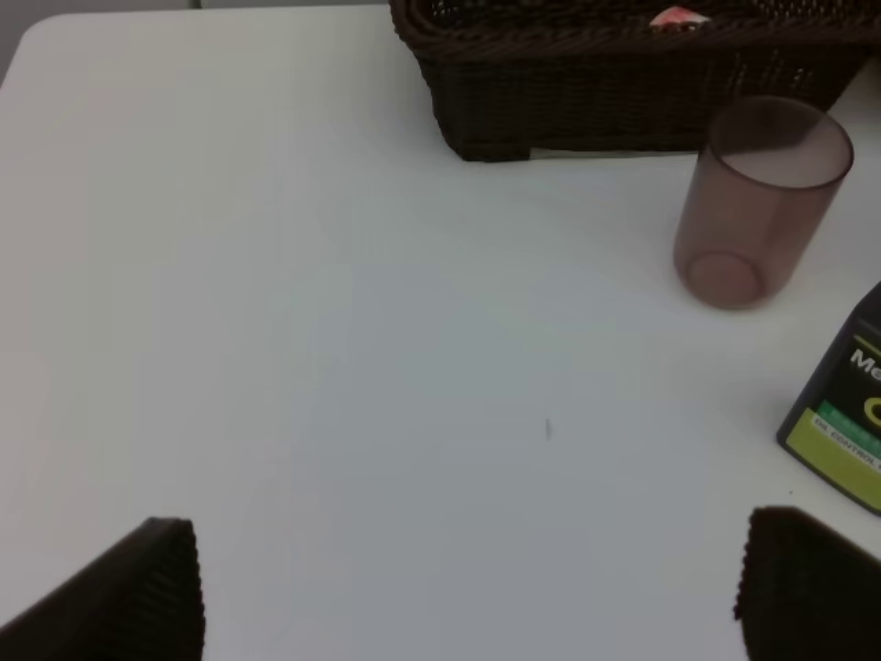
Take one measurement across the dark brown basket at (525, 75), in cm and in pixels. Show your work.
True size ≈ 25.1 cm
Opposite edges: (426, 80), (850, 80)
Size in the image = 850 - 426 = 424 px
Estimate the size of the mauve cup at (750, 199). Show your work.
True size ≈ 11.5 cm
Opposite edges: (697, 296), (804, 103)
Size in the image = sqrt((804 - 697)^2 + (296 - 103)^2) = 221 px
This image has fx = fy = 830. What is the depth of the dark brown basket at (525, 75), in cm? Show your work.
Distance from the camera = focal length * true size / size in the image = 830 * 25.1 / 424 = 49.1 cm
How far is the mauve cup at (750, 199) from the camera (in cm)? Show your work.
Distance from the camera = focal length * true size / size in the image = 830 * 11.5 / 221 = 43.2 cm
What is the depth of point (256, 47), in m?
0.66
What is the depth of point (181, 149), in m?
0.58
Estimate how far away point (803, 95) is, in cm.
50.8
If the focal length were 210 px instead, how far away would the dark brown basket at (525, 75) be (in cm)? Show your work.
Distance from the camera = focal length * true size / size in the image = 210 * 25.1 / 424 = 12.4 cm
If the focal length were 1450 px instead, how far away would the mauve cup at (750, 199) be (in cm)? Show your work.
Distance from the camera = focal length * true size / size in the image = 1450 * 11.5 / 221 = 75.5 cm
